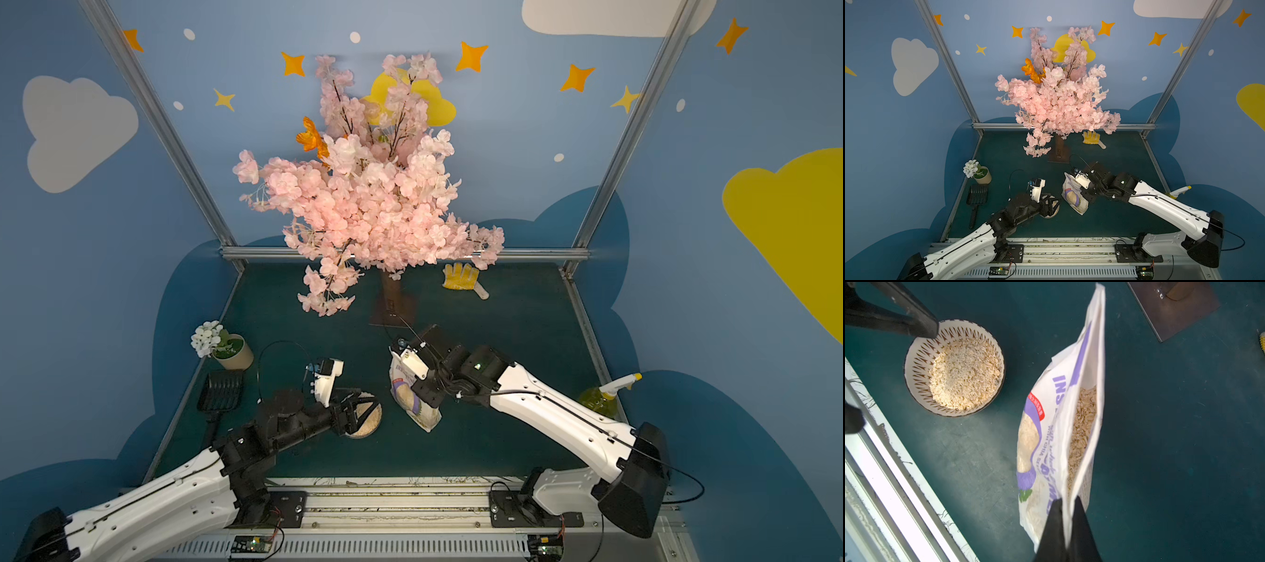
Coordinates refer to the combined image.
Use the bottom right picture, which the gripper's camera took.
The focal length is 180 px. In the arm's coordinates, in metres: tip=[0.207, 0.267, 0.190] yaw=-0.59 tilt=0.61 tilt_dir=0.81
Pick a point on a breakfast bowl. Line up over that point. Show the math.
Breakfast bowl: pixel (916, 365)
Spot straight below the gripper: (1045, 464)
Gap right in the image ~ -0.159 m
Gap up in the image ~ 0.115 m
Image right, in the arm's axes = (cos(yaw), sin(yaw)) = (cos(-0.59), sin(-0.59)) = (0.831, -0.556)
Image up, in the arm's axes = (-sin(yaw), cos(yaw)) = (0.556, 0.831)
Move = gap right * image right + gap up * image up = -0.159 * (0.831, -0.556) + 0.115 * (0.556, 0.831) = (-0.068, 0.184) m
New position = tip + move = (0.207, 0.267) + (-0.068, 0.184) = (0.139, 0.451) m
Length of the move = sqrt((-0.068)**2 + 0.184**2) = 0.196 m
Lined up before moving (within 0.02 m)? 0.196 >= 0.02, so no
